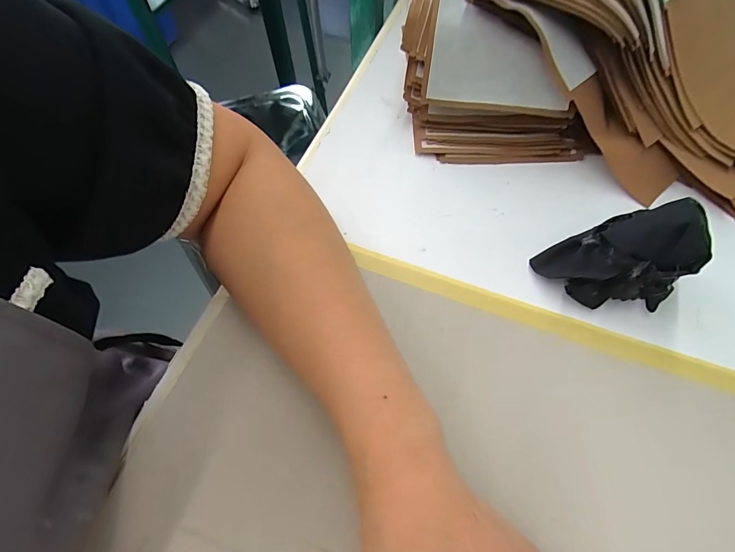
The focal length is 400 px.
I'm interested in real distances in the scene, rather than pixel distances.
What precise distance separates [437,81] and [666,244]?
0.21m

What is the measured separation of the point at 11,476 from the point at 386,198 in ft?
0.85

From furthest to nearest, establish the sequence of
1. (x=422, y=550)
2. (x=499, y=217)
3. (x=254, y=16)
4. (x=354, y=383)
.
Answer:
1. (x=254, y=16)
2. (x=499, y=217)
3. (x=354, y=383)
4. (x=422, y=550)

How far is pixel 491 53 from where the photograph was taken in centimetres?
32.0

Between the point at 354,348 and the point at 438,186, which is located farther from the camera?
the point at 438,186

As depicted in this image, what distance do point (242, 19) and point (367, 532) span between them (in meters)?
2.24

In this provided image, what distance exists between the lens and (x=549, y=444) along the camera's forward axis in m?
0.23

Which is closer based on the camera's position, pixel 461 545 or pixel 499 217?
pixel 461 545

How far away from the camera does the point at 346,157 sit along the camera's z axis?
1.100 feet

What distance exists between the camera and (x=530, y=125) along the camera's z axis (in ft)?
1.08

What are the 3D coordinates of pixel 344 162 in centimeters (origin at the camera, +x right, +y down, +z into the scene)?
(-1.9, -9.4, 33.2)

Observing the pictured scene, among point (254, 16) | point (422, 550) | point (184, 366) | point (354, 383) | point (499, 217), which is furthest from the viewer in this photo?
point (254, 16)

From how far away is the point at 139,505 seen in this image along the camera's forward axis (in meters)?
0.21

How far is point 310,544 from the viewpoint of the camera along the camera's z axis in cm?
20.7

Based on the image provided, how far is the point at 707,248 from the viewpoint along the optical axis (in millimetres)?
222

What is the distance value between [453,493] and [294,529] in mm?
89

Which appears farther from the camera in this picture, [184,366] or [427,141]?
[427,141]

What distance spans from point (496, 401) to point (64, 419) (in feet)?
0.71

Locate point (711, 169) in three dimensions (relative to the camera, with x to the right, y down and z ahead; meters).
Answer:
(0.267, -0.082, 0.310)

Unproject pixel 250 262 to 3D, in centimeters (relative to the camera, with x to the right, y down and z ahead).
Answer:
(-6.6, -0.8, 22.3)

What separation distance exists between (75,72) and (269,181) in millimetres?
101

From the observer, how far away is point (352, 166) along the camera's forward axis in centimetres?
33.1

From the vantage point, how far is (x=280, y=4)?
2.989 ft
